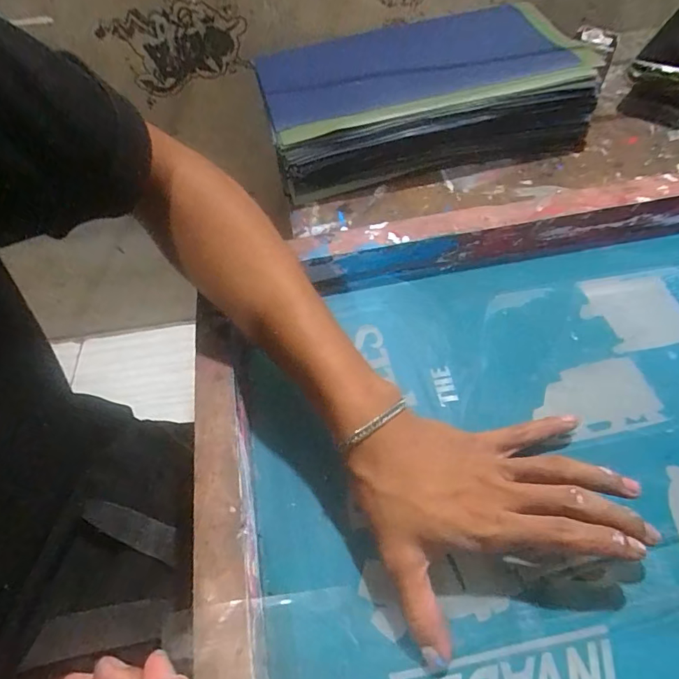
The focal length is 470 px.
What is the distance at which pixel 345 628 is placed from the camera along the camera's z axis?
0.268m

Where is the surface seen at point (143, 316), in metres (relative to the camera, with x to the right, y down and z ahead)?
(-0.542, -0.064, 1.274)

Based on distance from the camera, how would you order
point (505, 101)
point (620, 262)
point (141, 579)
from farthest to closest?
point (505, 101)
point (620, 262)
point (141, 579)

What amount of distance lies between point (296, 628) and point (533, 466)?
165 millimetres

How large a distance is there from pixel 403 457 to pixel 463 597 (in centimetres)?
8.6

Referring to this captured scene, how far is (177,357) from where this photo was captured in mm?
1262

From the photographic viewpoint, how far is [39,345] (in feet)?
0.955

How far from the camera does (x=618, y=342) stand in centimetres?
36.7

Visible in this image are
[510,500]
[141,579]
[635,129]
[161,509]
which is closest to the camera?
[510,500]

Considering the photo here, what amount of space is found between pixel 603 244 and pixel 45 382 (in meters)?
0.469

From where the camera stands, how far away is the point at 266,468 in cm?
32.3

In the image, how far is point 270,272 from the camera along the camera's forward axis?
12.04 inches

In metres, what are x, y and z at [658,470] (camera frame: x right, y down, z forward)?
(0.206, 0.085, 0.309)

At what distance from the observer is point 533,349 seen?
0.368 metres

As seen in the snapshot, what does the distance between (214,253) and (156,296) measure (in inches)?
39.85

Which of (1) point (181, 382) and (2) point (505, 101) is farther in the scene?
(1) point (181, 382)

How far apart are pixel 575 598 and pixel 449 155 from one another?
411mm

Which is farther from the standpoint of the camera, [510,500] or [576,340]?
[576,340]

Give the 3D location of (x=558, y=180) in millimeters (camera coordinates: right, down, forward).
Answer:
(228, -166, 488)

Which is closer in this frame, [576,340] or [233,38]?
[576,340]

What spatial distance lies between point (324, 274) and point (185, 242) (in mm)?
132

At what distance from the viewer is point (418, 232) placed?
400 mm

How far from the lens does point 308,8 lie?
2.405ft
